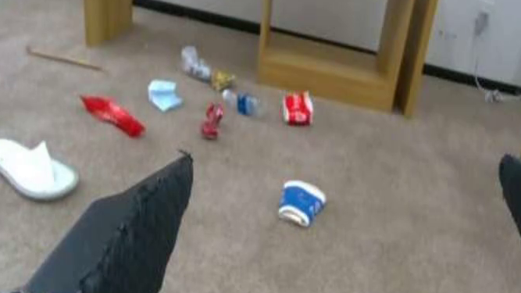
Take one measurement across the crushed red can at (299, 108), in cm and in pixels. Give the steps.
True size ≈ 10.8 cm
Edge pixels: (283, 108), (312, 108)
Size in pixels = 312 - 283 = 29 px
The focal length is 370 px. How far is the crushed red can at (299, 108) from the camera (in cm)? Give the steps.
Depth = focal length * true size / size in pixels = 370 * 10.8 / 29 = 137.8 cm
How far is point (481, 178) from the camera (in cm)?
132.7
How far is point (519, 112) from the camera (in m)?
2.020
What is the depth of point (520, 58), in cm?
218.9
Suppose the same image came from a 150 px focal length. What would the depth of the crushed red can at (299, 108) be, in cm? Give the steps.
Depth = focal length * true size / size in pixels = 150 * 10.8 / 29 = 55.9 cm
